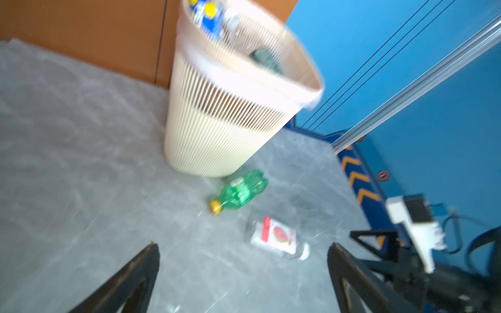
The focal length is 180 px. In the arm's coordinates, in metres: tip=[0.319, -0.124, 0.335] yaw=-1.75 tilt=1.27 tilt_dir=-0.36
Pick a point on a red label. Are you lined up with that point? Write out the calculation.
Red label: at (267, 221)
Spot straight below the gripper: (149, 306)
Gap right in the picture ~ 0.197 m
Gap up in the picture ~ 0.147 m
Picture right, in the arm's axes = (cos(yaw), sin(yaw)) = (cos(-1.75), sin(-1.75)) = (-0.178, -0.984)
Picture up, in the arm's axes = (-sin(yaw), cos(yaw)) = (0.984, -0.178)
Move = gap right * picture right + gap up * picture up = 0.197 * (-0.178, -0.984) + 0.147 * (0.984, -0.178) = (0.110, -0.220) m
New position = tip + move = (0.319, -0.124) + (0.110, -0.220) = (0.429, -0.344) m
Distance to move = sqrt(0.110**2 + (-0.220)**2) = 0.246 m
Lined up (within 0.02 m)? 0.246 >= 0.02, so no
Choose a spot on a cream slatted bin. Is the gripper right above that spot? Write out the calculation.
Cream slatted bin: at (232, 102)
Spot straight below the gripper: (149, 306)
Gap right in the picture ~ 0.001 m
Gap up in the picture ~ 0.188 m
Picture right, in the arm's axes = (cos(yaw), sin(yaw)) = (cos(-1.75), sin(-1.75)) = (-0.178, -0.984)
Picture up, in the arm's axes = (-sin(yaw), cos(yaw)) = (0.984, -0.178)
Move = gap right * picture right + gap up * picture up = 0.001 * (-0.178, -0.984) + 0.188 * (0.984, -0.178) = (0.185, -0.034) m
New position = tip + move = (0.319, -0.124) + (0.185, -0.034) = (0.504, -0.158) m
Distance to move = sqrt(0.185**2 + (-0.034)**2) = 0.188 m
Lined up (within 0.02 m)? 0.188 >= 0.02, so no
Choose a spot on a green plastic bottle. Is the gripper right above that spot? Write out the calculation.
Green plastic bottle: at (249, 185)
Spot straight below the gripper: (149, 306)
Gap right in the picture ~ 0.141 m
Gap up in the picture ~ 0.211 m
Picture right, in the arm's axes = (cos(yaw), sin(yaw)) = (cos(-1.75), sin(-1.75)) = (-0.178, -0.984)
Picture up, in the arm's axes = (-sin(yaw), cos(yaw)) = (0.984, -0.178)
Move = gap right * picture right + gap up * picture up = 0.141 * (-0.178, -0.984) + 0.211 * (0.984, -0.178) = (0.183, -0.176) m
New position = tip + move = (0.319, -0.124) + (0.183, -0.176) = (0.502, -0.300) m
Distance to move = sqrt(0.183**2 + (-0.176)**2) = 0.254 m
Lined up (within 0.02 m)? 0.254 >= 0.02, so no
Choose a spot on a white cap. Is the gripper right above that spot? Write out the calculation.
White cap: at (305, 254)
Spot straight below the gripper: (149, 306)
Gap right in the picture ~ 0.310 m
Gap up in the picture ~ 0.096 m
Picture right, in the arm's axes = (cos(yaw), sin(yaw)) = (cos(-1.75), sin(-1.75)) = (-0.178, -0.984)
Picture up, in the arm's axes = (-sin(yaw), cos(yaw)) = (0.984, -0.178)
Move = gap right * picture right + gap up * picture up = 0.310 * (-0.178, -0.984) + 0.096 * (0.984, -0.178) = (0.039, -0.322) m
New position = tip + move = (0.319, -0.124) + (0.039, -0.322) = (0.358, -0.446) m
Distance to move = sqrt(0.039**2 + (-0.322)**2) = 0.324 m
Lined up (within 0.02 m)? 0.324 >= 0.02, so no
